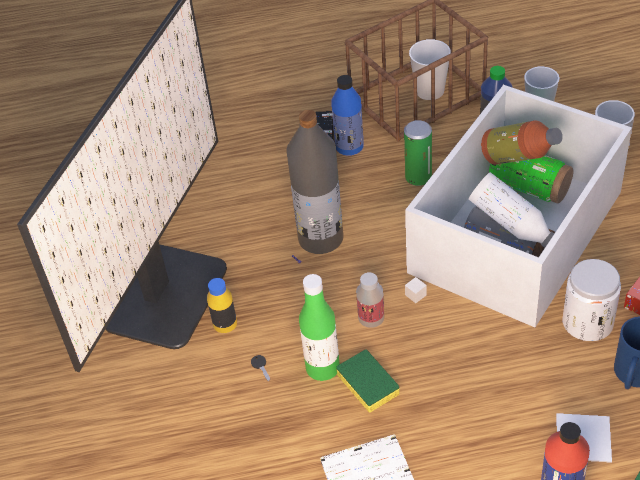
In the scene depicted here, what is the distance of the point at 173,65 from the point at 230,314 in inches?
17.61

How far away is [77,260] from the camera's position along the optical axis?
1759 millimetres

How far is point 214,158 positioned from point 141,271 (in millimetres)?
409

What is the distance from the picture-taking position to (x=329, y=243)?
2.149 meters

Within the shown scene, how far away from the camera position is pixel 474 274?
2.006m

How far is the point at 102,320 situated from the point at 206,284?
0.938 ft

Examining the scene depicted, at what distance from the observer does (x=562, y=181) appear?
214.9 cm

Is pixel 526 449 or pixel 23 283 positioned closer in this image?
pixel 526 449

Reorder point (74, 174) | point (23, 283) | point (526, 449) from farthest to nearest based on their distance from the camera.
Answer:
point (23, 283)
point (526, 449)
point (74, 174)

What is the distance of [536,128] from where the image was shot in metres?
2.064

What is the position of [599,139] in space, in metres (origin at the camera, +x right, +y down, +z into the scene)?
(0.524, -0.189, 2.139)

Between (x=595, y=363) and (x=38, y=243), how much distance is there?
0.953 metres

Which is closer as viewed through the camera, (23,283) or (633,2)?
(23,283)

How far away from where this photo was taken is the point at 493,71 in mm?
2271

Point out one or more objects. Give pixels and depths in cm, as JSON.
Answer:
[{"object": "sponge", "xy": [367, 380], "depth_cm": 193.2}]

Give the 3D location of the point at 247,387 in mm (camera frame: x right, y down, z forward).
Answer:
(-125, 255, 1971)

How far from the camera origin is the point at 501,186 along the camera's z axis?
6.589 feet

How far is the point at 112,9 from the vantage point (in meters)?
2.744
